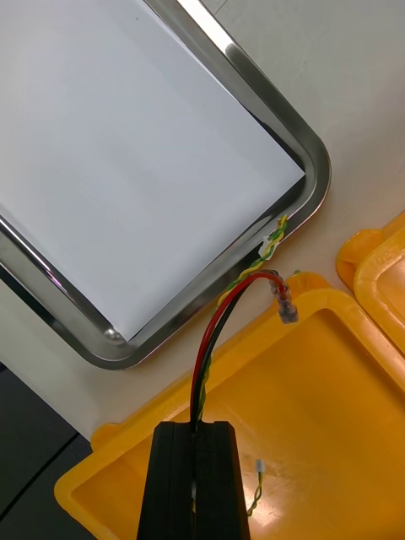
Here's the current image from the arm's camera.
The point at (71, 446) vs the point at (131, 441): how much deeper into the scene is the first? In cm, please.
=> About 27.1 cm
Could you check if the metal tray near (313, 156) is closer to the camera than 30 cm?
=> Yes
What's farther from the viewpoint: the point at (97, 122) or the point at (124, 412)?
=> The point at (124, 412)
Find the real distance, not the image one, between the point at (197, 24) and the point at (131, 441). In cm, please.
=> About 31.1 cm
Tell me the distance between the point at (137, 294) and the metal tray near (313, 156). In cm, please.
=> About 18.1 cm
which is nearer, the point at (137, 294) or the point at (197, 24)
=> The point at (197, 24)
